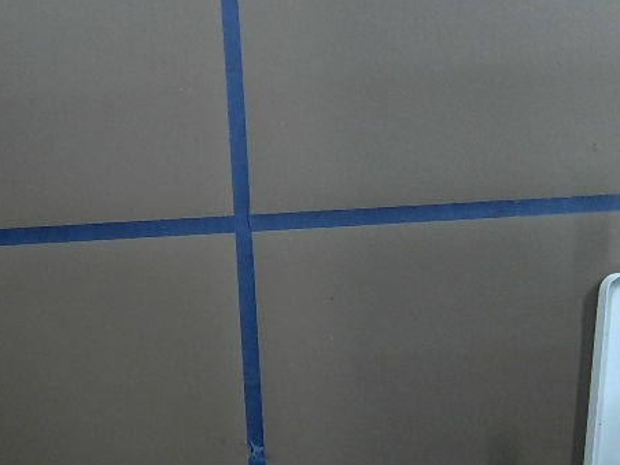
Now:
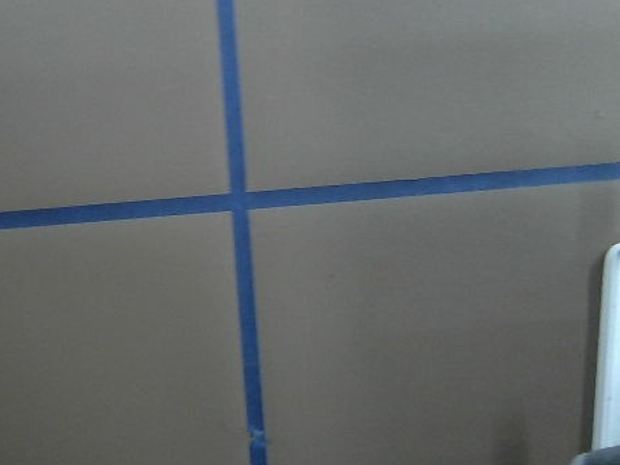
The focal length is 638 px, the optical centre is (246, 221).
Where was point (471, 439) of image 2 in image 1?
[463, 460]
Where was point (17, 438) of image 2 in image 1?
[21, 448]
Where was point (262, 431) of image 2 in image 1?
[262, 447]
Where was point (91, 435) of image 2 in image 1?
[93, 447]
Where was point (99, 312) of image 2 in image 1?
[104, 327]
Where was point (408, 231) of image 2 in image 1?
[407, 256]
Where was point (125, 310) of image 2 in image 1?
[129, 327]
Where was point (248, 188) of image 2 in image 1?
[252, 211]
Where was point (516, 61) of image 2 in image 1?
[517, 92]
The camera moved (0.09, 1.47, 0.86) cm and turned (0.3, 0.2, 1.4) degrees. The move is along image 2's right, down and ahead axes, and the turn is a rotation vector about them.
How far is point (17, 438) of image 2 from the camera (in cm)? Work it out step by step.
Same point in image 1: (21, 448)
Lens distortion: small
Corrected for the turn = (21, 448) rotated by (-0.3, -0.2, -1.4) degrees = (24, 458)
Shift in y = 458 - 438 = 20 px
Pixels from centre = 458 - 221 = 237 px
Depth = (focal length × move down - pixels from centre × move ahead) / shift = (638 × 1.47 - 237 × 0.86) / 20 = (937.86 - 203.82) / 20 = 734.04 / 20 = 36.7 cm
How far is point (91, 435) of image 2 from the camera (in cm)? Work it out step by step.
Same point in image 1: (93, 447)
Lens distortion: small
Corrected for the turn = (93, 447) rotated by (-0.3, -0.2, -1.4) degrees = (96, 455)
Shift in y = 455 - 435 = 20 px
Pixels from centre = 455 - 221 = 234 px
Depth = (focal length × move down - pixels from centre × move ahead) / shift = (638 × 1.47 - 234 × 0.86) / 20 = (937.86 - 201.24) / 20 = 736.62 / 20 = 36.8 cm
